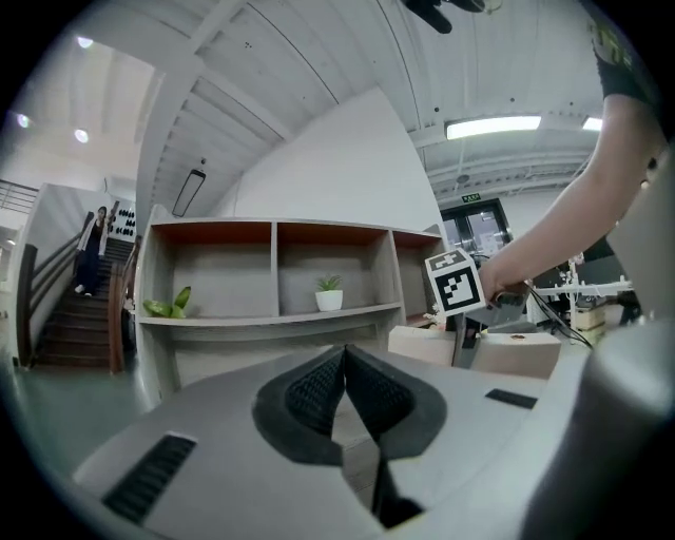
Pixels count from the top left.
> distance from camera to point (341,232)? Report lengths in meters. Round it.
Somewhere near 0.43 m.
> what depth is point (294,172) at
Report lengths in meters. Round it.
I'd estimate 1.22 m.
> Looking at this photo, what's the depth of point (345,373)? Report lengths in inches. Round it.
4 in from the camera.
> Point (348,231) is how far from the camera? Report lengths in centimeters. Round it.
Around 43 cm.
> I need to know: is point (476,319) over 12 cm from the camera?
Yep.
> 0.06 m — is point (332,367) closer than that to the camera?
Nope.
